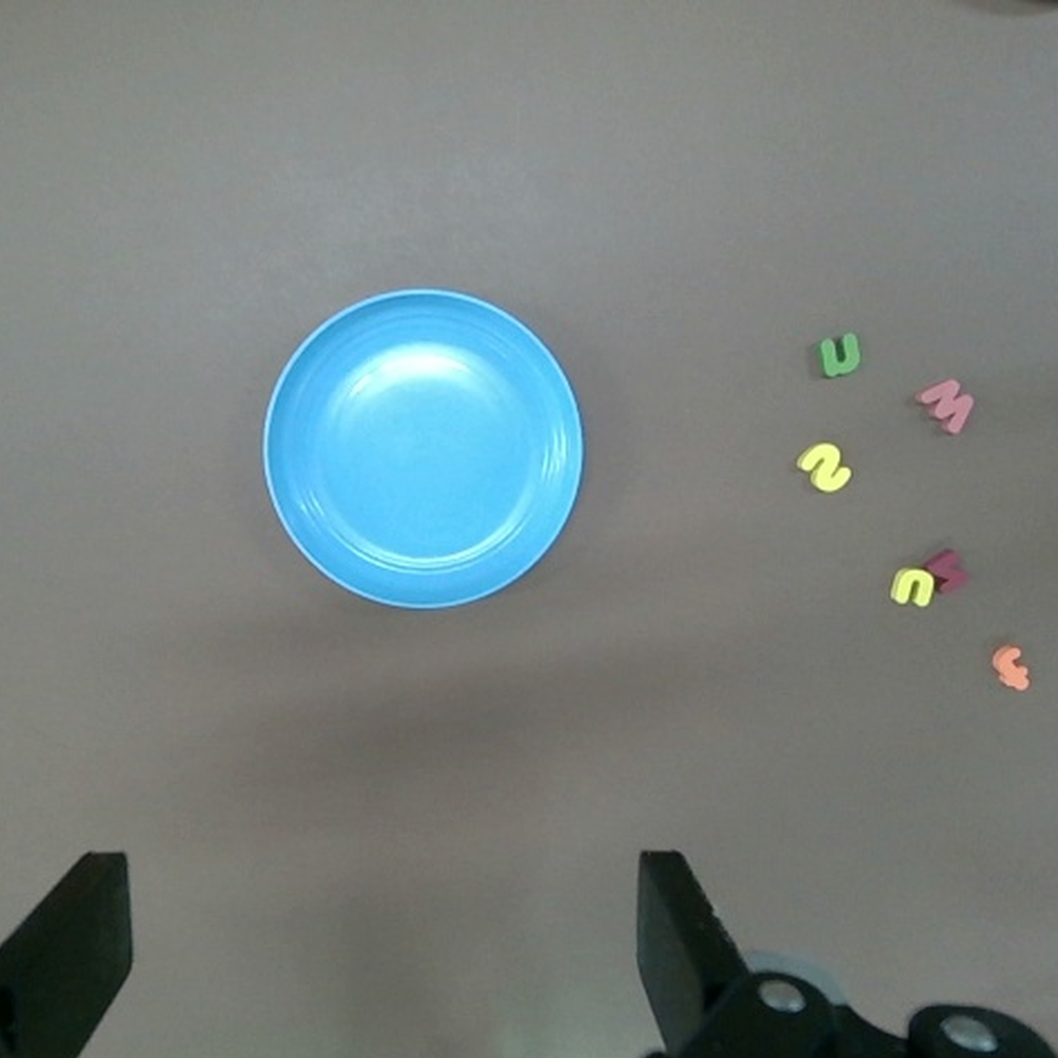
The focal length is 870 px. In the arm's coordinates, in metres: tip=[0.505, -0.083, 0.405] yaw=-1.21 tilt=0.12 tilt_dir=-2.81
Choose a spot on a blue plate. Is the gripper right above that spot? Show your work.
Blue plate: pixel (422, 417)
Where the gripper would land: (427, 509)
Error right in the image ~ -0.002 m
Error up in the image ~ 0.060 m
Image right, in the arm's axes = (cos(yaw), sin(yaw)) = (cos(-1.21), sin(-1.21)) = (0.353, -0.936)
Image up, in the arm's axes = (-sin(yaw), cos(yaw)) = (0.936, 0.353)
Move = error right * image right + error up * image up = -0.002 * (0.353, -0.936) + 0.060 * (0.936, 0.353) = (0.055, 0.023) m
Goal = tip + move = (0.505, -0.083) + (0.055, 0.023) = (0.560, -0.060) m
Distance to move = sqrt(0.055**2 + 0.023**2) = 0.060 m
Lined up (within 0.02 m)? 0.060 >= 0.02, so no
